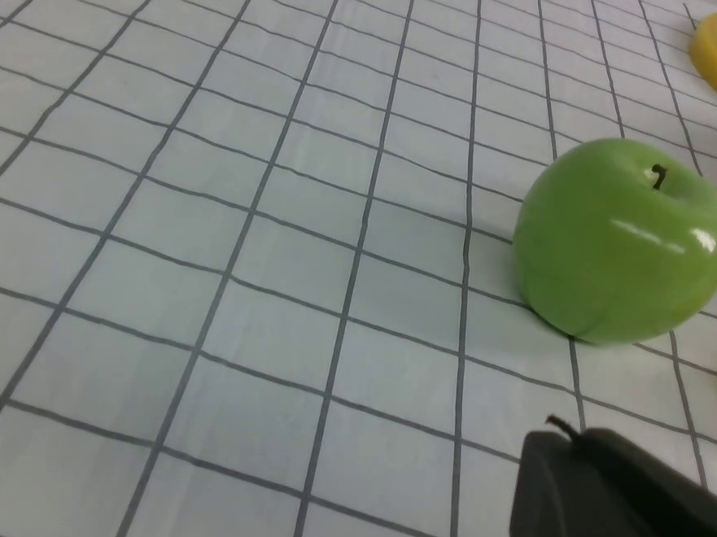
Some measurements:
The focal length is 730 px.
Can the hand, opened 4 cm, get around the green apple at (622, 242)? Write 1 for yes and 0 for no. 0
